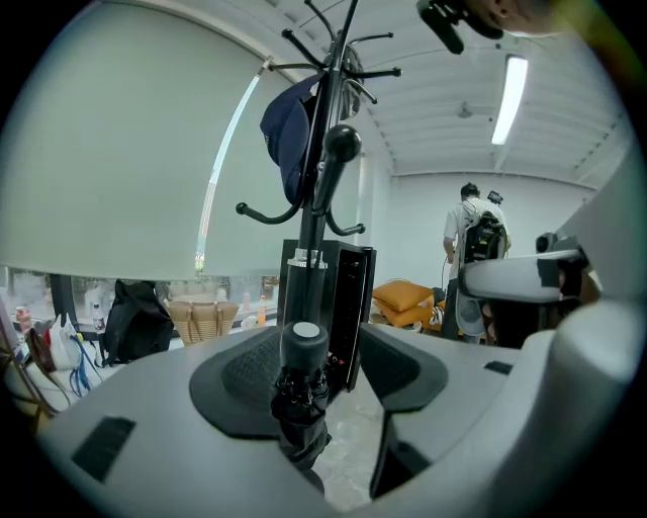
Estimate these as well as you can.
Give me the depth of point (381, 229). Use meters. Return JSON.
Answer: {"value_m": 2.261}
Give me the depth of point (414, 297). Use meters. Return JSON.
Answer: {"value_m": 1.101}
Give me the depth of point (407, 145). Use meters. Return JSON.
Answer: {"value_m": 1.908}
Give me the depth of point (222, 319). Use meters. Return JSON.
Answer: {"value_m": 0.661}
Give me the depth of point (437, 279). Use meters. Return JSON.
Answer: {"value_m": 2.081}
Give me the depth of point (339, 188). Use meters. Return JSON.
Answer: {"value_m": 1.622}
